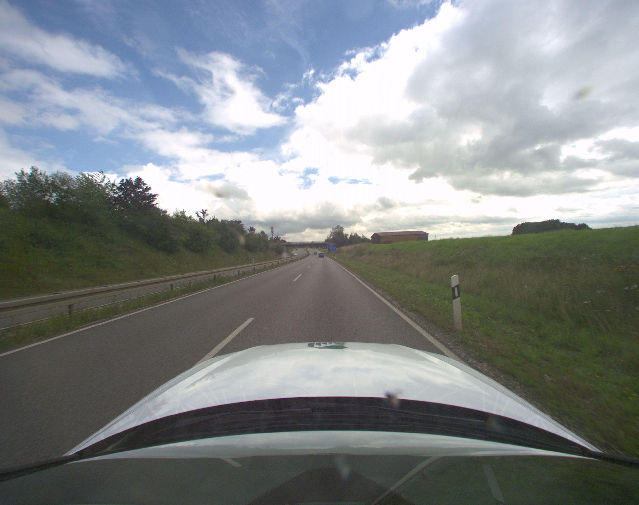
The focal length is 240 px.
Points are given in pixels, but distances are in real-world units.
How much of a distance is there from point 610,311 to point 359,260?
3455cm

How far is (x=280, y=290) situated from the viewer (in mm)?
9752

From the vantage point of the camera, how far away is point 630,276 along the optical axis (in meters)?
5.20

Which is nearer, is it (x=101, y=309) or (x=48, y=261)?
(x=101, y=309)

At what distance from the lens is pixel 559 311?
18.8 feet

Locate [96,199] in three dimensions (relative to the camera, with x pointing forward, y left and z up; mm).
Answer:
(27395, 26112, 5854)

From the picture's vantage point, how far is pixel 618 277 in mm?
5337

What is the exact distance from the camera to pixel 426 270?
15.0 metres

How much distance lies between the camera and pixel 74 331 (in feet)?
16.6

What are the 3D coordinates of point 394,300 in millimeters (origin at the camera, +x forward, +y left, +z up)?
(7621, -2253, -1561)

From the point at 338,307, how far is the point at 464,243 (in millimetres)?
12332

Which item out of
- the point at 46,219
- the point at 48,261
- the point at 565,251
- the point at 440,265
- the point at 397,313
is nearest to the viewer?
the point at 397,313

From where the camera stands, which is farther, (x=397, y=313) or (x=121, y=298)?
(x=121, y=298)

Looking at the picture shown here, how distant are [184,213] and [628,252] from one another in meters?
54.7

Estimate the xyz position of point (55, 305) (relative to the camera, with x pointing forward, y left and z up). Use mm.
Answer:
(5512, 6180, -1230)

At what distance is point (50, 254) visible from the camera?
19747 mm

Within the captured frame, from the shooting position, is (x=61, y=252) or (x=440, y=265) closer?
(x=440, y=265)

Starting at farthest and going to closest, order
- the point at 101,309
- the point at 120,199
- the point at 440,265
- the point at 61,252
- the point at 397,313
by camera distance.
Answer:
the point at 120,199 → the point at 61,252 → the point at 440,265 → the point at 101,309 → the point at 397,313

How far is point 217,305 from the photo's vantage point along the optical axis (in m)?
7.27

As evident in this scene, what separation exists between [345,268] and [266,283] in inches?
459

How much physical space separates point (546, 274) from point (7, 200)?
44.3 m

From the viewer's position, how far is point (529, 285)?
709cm

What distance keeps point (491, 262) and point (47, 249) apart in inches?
1267
